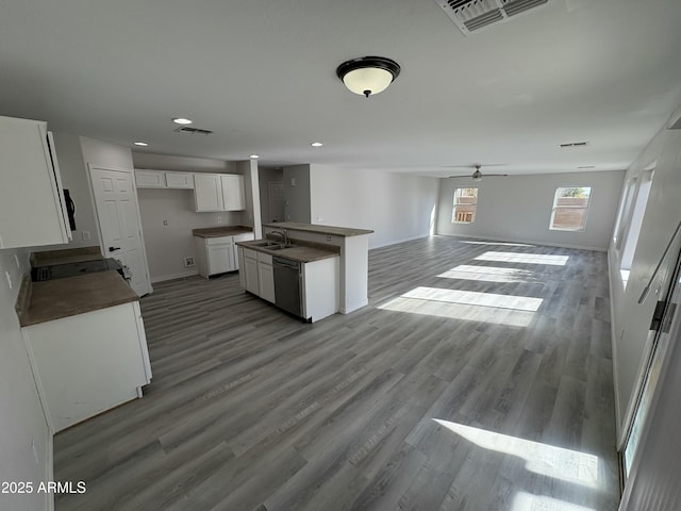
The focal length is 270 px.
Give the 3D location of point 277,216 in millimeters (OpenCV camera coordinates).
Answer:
(-1875, -1150, 7988)

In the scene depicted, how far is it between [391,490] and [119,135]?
4402 millimetres

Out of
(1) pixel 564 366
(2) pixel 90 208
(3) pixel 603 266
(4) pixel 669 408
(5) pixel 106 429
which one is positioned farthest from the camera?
(3) pixel 603 266

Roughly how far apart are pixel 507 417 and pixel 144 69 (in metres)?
3.35

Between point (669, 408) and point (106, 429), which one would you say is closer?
point (669, 408)

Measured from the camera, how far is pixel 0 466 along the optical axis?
0.97 metres

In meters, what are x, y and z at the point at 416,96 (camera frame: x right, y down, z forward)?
(0.56, -1.18, 2.00)

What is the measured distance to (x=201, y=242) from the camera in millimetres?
5324

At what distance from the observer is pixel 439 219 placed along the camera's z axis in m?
11.0

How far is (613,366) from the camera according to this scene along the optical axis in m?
2.60

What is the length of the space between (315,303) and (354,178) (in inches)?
188

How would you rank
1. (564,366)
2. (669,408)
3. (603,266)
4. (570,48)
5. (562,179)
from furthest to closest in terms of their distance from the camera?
(562,179), (603,266), (564,366), (570,48), (669,408)

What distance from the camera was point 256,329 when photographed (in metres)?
3.36

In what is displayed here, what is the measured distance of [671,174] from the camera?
1938mm

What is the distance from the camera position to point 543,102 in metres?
2.11

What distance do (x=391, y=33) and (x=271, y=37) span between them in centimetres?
55

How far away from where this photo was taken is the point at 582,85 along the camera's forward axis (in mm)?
1777

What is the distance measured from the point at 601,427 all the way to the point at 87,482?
3.36m

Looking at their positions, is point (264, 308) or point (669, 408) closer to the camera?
point (669, 408)

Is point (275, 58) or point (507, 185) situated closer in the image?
point (275, 58)

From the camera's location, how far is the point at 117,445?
5.93 ft

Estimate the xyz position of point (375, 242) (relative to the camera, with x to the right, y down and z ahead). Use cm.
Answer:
(107, -41, 838)

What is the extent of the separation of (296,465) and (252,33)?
2.35 meters
